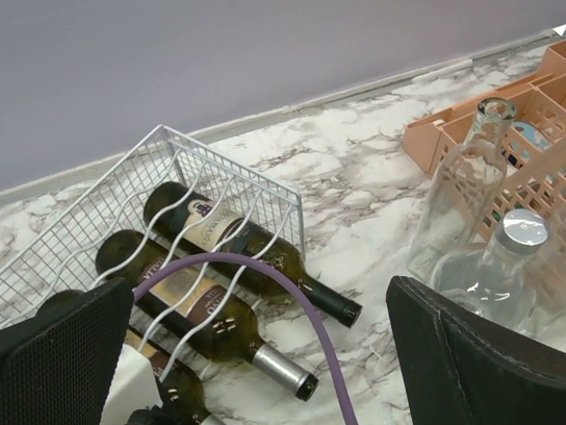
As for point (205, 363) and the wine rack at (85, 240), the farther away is the wine rack at (85, 240).
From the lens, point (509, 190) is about 20.3 in away.
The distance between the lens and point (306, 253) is 23.5 in.
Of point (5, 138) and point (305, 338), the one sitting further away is point (5, 138).
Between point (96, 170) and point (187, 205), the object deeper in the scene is point (96, 170).
